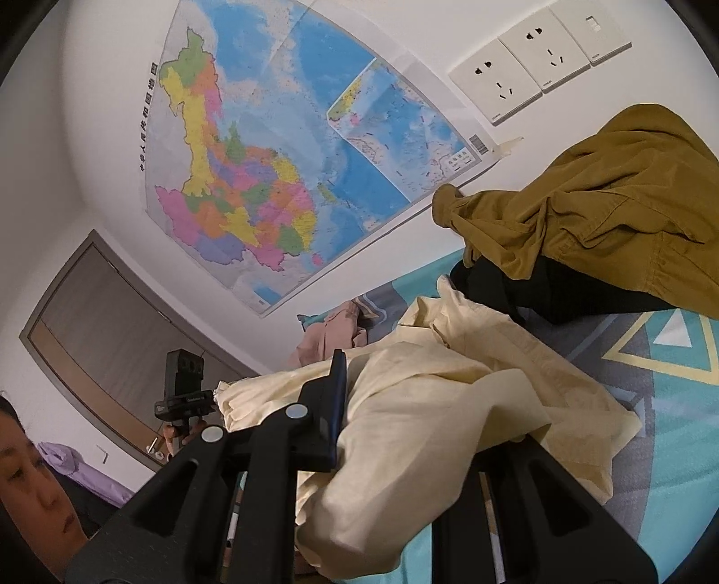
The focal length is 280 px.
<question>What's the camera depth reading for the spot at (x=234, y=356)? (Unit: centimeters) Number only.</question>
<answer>152.9</answer>
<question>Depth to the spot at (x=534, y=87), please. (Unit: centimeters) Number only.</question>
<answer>20.1</answer>
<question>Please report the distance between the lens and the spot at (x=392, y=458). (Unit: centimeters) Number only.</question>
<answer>6.1</answer>
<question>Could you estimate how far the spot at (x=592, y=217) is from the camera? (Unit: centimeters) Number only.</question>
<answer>17.1</answer>
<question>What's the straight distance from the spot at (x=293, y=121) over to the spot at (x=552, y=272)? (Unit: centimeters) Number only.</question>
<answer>41.2</answer>
